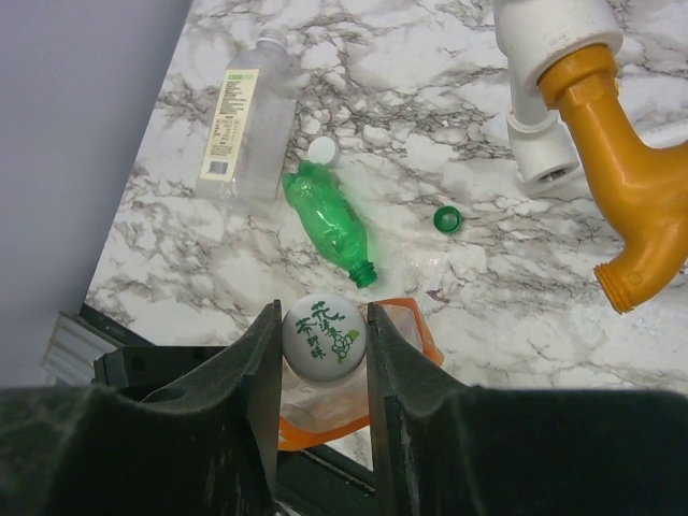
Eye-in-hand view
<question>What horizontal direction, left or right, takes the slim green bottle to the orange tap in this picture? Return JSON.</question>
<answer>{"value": "right"}</answer>
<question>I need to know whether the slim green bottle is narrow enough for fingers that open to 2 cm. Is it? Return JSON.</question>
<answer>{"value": false}</answer>
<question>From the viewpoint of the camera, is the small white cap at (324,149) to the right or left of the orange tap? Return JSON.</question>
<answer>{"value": "left"}</answer>
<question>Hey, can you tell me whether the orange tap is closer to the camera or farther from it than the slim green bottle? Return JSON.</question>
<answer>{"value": "closer"}</answer>
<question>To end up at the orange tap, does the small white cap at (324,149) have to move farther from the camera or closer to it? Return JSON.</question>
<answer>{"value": "closer"}</answer>
